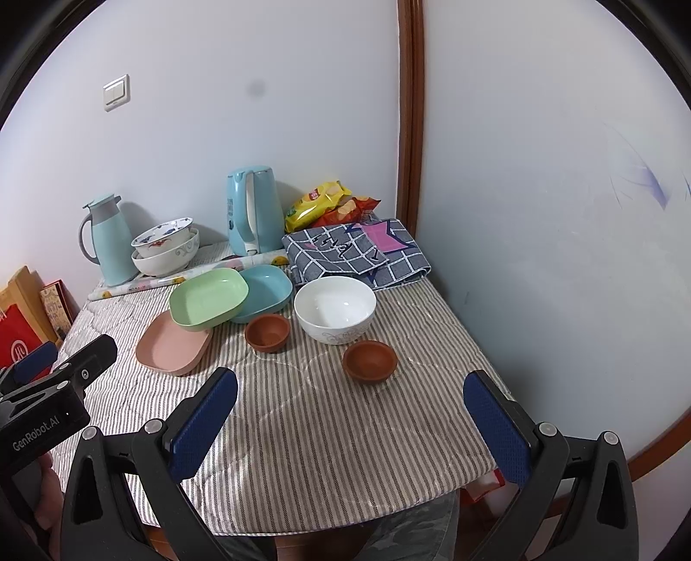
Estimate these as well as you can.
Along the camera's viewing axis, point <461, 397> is 32.3 cm out.
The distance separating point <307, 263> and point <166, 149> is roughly 52.5 cm.
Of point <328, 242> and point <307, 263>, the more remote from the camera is point <328, 242>.
